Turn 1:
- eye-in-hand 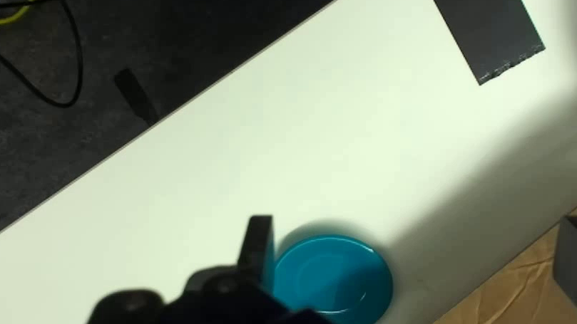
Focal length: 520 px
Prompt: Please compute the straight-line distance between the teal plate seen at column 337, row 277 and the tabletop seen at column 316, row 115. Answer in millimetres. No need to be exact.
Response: 136

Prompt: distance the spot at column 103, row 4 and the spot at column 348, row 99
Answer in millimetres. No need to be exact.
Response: 1034

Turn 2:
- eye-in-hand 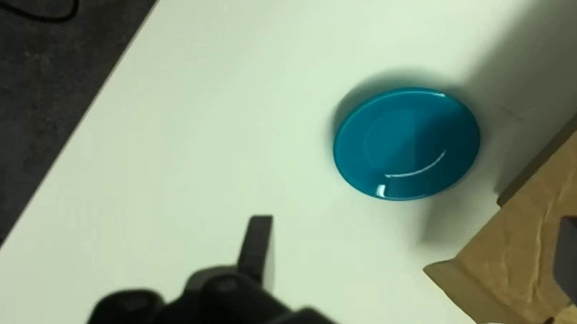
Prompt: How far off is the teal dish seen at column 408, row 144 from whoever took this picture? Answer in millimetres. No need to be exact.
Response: 365

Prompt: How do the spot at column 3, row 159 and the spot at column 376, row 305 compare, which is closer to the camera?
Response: spot at column 376, row 305

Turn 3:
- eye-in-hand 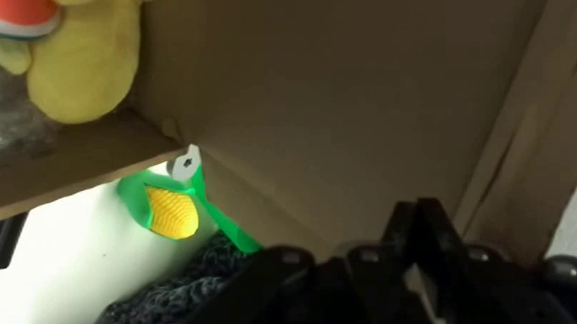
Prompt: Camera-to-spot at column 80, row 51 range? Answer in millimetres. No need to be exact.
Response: 254

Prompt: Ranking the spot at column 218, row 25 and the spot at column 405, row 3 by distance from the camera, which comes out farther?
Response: spot at column 218, row 25

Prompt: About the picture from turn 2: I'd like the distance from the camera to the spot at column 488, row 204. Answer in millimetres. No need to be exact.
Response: 401

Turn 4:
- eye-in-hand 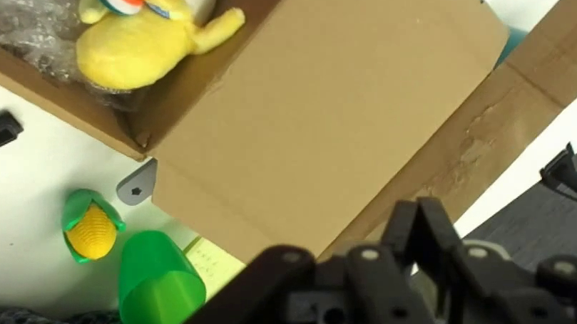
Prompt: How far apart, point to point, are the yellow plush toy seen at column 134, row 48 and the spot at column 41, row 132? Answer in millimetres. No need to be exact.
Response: 144

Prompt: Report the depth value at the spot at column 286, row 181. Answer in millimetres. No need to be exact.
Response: 393

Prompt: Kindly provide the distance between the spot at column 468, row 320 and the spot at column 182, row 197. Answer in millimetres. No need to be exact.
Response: 286

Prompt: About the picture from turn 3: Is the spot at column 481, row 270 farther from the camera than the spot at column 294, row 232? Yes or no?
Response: no

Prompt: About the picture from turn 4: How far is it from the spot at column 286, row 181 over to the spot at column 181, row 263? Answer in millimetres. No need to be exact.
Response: 141

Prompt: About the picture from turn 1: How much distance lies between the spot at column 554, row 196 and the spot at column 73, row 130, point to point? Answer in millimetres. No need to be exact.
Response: 1241

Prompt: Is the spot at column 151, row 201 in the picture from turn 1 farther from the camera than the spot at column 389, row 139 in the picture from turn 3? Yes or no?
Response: yes

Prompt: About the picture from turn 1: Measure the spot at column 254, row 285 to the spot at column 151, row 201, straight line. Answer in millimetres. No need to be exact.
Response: 327

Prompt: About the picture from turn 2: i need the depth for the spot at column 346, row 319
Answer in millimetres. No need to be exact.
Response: 500

